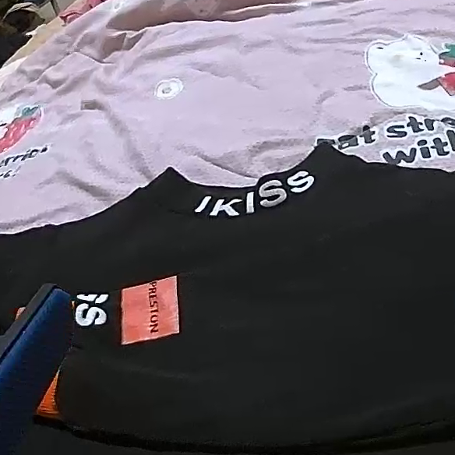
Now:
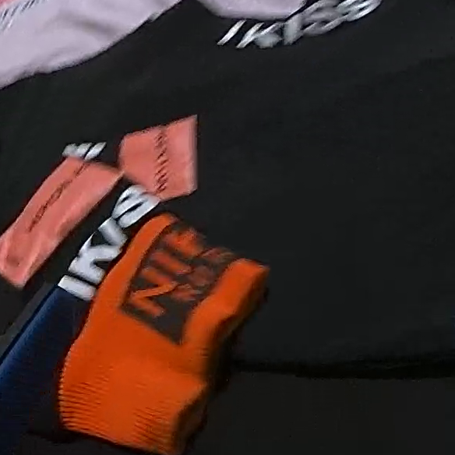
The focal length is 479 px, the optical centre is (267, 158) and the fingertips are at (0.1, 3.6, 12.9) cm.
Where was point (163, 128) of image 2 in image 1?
[153, 283]
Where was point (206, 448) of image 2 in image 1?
out of view
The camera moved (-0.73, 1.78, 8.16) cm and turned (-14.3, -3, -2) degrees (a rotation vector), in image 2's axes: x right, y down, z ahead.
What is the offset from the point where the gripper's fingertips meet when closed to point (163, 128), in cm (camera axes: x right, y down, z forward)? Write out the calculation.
In image 1: (153, 283)
Lens distortion: too large to triangulate
Depth by eye: about 24.2 cm
Right of the camera = (x - centre x) * depth / focal length = (163 - 267) * 24.2 / 479 = -5.3 cm
Down from the camera = (y - centre y) * depth / focal length = (128 - 158) * 24.2 / 479 = -1.5 cm
Offset = (right, down, depth) - fingertips = (-5.3, -1.5, 24.2) - (0.1, 3.6, 12.9) = (-5.4, -5.1, 11.3) cm
Would closing now pinch that exact spot? no
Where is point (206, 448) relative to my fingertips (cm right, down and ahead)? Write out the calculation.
In image 1: out of view, so can't triangulate
Depth by eye: about 13.8 cm
Right of the camera: about -2.0 cm
Down from the camera: about 9.7 cm
Offset = (right, down, depth) - fingertips = (-2.0, 9.7, 13.8) - (0.1, 3.6, 12.9) = (-2.1, 6.1, 0.9) cm
Would closing now pinch that exact spot? no
